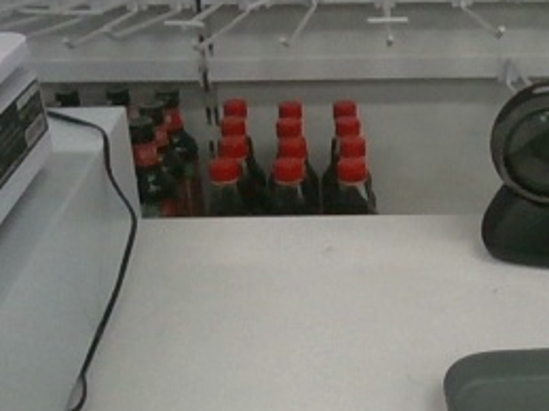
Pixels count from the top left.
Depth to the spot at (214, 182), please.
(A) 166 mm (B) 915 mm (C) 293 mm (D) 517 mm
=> B
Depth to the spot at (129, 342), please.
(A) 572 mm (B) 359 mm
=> A
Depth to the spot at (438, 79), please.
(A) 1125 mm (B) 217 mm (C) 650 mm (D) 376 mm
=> A
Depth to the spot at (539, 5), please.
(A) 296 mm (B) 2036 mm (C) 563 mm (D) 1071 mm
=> D
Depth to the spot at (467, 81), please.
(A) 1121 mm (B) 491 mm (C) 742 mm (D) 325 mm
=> A
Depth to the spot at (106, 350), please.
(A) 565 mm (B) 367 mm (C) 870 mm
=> A
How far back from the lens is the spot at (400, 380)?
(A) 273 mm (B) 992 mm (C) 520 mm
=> C
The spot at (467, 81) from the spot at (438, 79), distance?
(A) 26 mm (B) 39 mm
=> B
